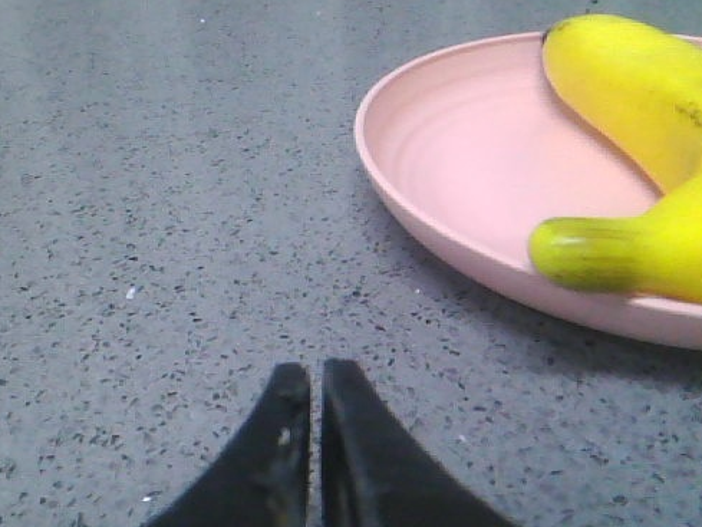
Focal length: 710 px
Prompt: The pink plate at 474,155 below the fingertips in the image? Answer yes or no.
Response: no

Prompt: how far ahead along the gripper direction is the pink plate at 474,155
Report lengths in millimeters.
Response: 176 millimeters

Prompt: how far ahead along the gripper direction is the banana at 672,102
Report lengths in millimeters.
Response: 135 millimeters

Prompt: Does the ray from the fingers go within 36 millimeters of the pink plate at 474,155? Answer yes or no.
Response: no

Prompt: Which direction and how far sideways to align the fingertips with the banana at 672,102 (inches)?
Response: right by 5 inches

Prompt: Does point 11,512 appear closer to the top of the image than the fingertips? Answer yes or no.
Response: no

